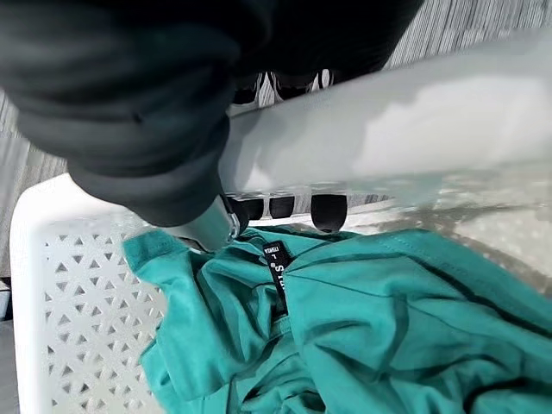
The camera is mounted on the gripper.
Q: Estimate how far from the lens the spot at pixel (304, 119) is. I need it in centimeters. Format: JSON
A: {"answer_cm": 7.4}
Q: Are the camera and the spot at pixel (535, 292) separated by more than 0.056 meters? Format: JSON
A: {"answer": true}
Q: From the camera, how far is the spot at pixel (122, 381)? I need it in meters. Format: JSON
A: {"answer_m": 0.171}
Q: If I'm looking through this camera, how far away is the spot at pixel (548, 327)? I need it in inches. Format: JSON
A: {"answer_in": 5.3}
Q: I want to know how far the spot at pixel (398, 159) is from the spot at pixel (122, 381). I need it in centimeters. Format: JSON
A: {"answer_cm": 19.6}
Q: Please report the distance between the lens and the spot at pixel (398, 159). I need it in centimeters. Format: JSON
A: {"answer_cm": 7.1}
